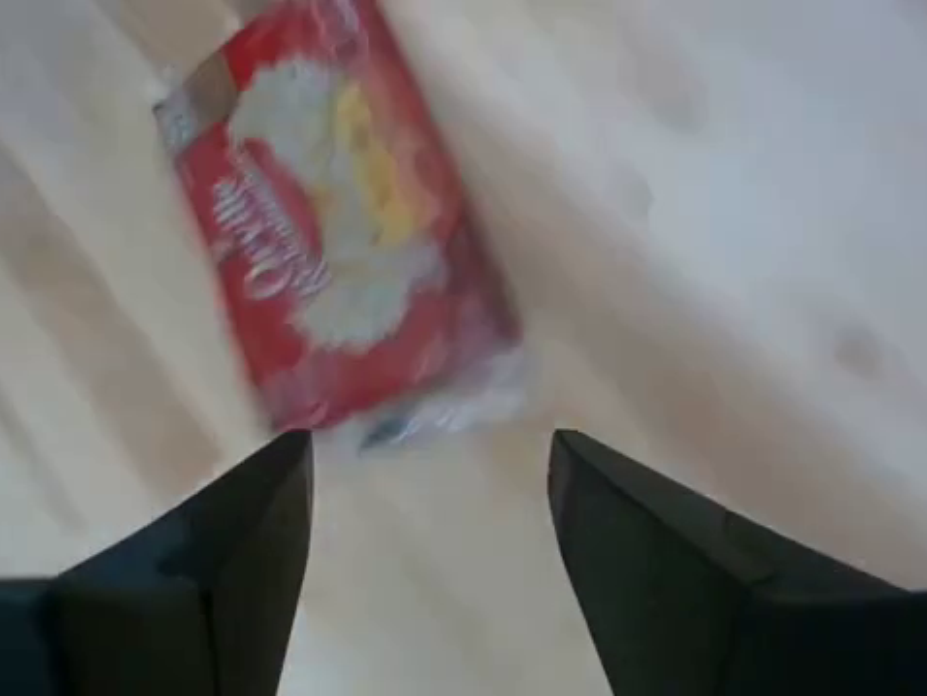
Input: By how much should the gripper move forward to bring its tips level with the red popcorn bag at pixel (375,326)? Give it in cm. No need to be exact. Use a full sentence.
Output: The along-axis distance from the fingertips to the red popcorn bag at pixel (375,326) works out to 12 cm.
